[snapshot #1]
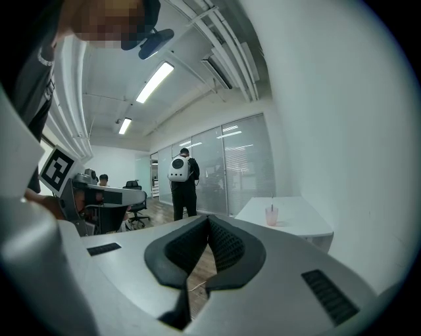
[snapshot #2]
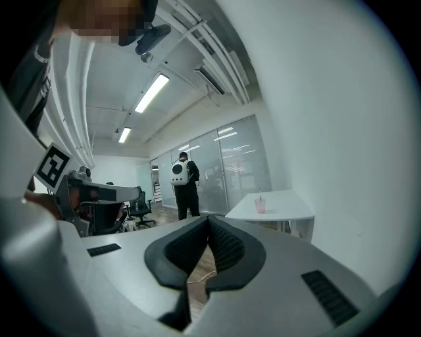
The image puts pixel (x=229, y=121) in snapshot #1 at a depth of 2.34 metres.
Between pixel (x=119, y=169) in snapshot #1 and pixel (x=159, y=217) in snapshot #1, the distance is 3.23 metres.
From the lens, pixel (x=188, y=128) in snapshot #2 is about 3.28 metres away.
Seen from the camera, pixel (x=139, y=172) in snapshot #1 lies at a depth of 4.40 metres.
